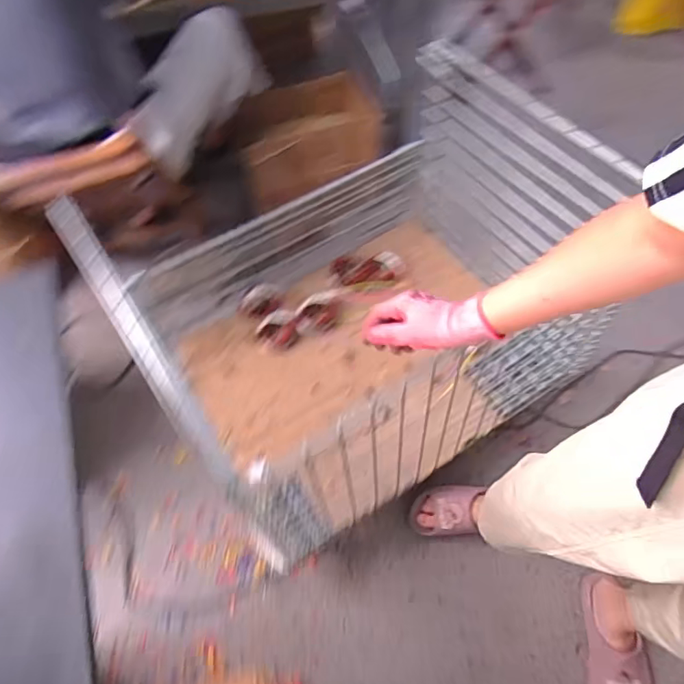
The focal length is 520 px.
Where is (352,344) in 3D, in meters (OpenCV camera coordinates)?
(0.025, 0.006, 1.219)

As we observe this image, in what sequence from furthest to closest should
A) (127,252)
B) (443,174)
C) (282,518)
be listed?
(127,252)
(443,174)
(282,518)

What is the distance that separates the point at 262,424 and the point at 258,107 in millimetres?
853

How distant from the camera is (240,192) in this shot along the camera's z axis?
159.3 cm

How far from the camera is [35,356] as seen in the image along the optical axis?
48.5 centimetres

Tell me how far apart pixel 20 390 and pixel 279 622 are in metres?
0.798

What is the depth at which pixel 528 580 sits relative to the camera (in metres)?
1.084

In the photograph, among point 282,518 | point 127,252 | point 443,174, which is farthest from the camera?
point 127,252

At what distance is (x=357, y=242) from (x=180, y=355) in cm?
52.3

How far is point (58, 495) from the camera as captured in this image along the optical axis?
428 mm

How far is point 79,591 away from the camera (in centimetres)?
39.8

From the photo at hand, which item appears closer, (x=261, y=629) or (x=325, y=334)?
(x=261, y=629)

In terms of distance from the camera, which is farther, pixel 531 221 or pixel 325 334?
pixel 325 334

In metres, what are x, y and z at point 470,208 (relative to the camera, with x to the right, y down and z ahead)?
(0.288, -0.300, 1.170)

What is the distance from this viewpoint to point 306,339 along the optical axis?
1.230 meters

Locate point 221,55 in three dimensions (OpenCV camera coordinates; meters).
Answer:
(-0.294, -0.702, 1.277)

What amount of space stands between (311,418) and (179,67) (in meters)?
0.885

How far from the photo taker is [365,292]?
127.2 centimetres

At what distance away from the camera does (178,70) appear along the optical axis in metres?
1.245

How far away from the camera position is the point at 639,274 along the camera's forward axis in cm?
42.0

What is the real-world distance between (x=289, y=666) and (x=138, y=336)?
752mm

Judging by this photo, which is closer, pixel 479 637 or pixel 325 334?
pixel 479 637

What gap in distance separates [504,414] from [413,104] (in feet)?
3.883
